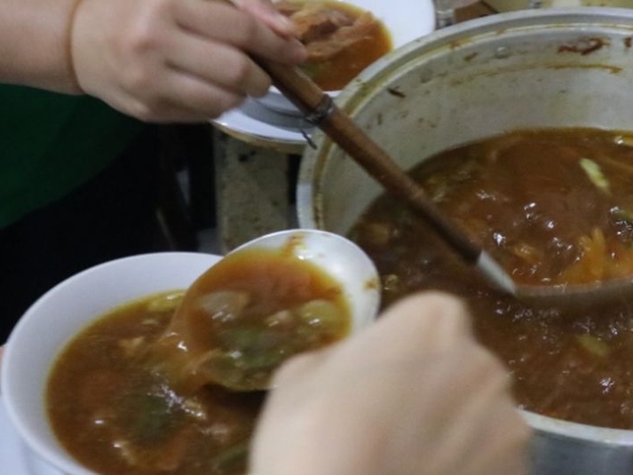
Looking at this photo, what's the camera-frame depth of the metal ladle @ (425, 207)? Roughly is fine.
around 86cm
